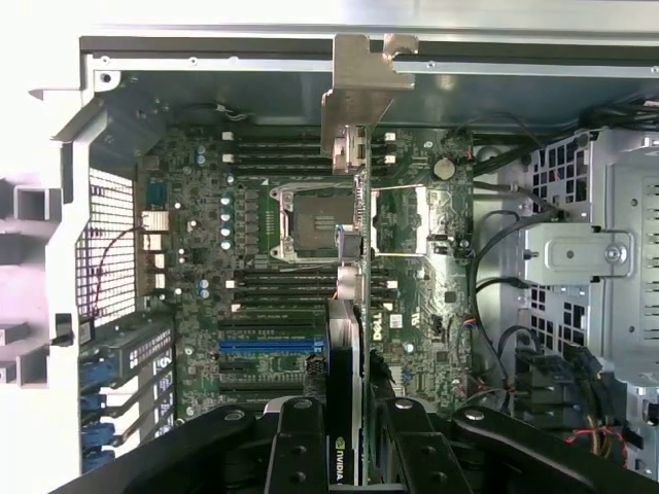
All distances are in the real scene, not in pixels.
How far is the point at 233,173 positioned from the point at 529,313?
1.054ft

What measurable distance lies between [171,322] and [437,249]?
257mm

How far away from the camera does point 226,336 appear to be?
1.261 feet

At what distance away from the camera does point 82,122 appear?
239 mm

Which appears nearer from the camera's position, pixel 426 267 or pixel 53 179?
pixel 53 179

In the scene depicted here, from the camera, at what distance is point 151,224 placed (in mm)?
349

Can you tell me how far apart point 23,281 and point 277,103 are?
0.994 feet

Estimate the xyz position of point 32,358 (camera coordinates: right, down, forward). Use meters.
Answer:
(-0.266, 0.096, 0.361)

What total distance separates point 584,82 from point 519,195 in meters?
0.161

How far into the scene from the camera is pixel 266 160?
37.9 centimetres

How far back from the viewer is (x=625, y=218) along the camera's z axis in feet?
1.029

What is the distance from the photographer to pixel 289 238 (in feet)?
1.243

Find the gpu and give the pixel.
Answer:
(350, 309)

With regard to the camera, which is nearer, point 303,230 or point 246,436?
point 246,436

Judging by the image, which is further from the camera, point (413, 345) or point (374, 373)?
point (413, 345)

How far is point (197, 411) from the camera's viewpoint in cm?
38.5

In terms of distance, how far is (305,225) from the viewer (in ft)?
1.254

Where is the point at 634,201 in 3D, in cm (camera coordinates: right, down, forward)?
(24.0, -4.0, 31.4)
